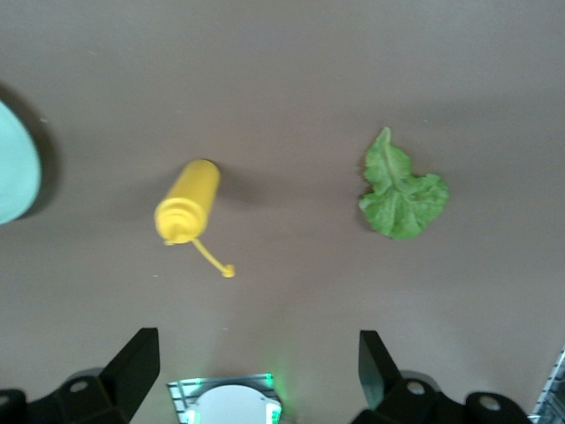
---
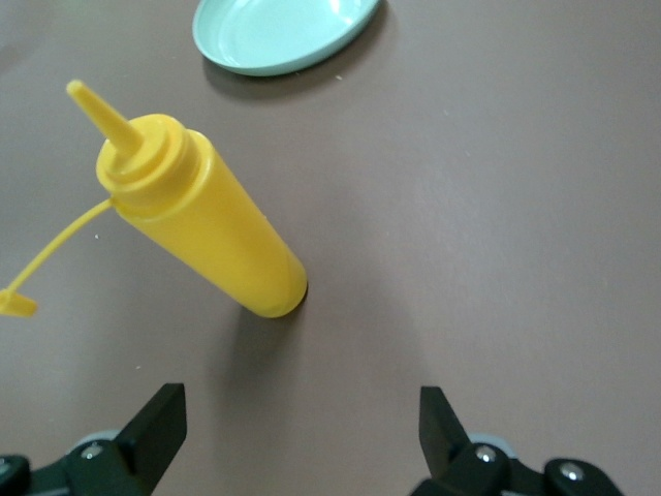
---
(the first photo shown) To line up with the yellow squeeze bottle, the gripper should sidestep left.
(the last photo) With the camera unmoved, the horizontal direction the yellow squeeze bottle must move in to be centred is right.
